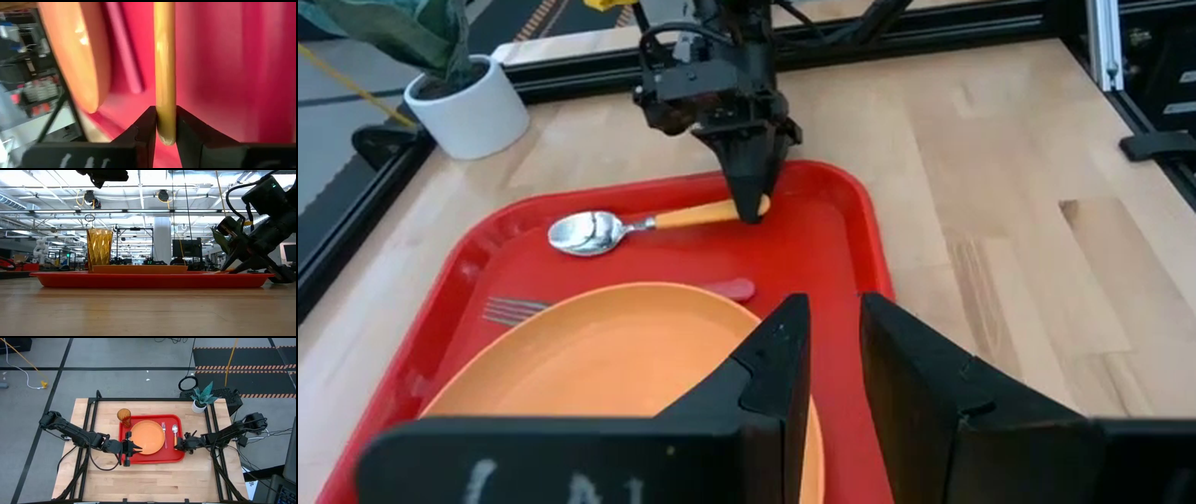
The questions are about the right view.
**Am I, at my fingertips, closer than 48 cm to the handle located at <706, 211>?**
yes

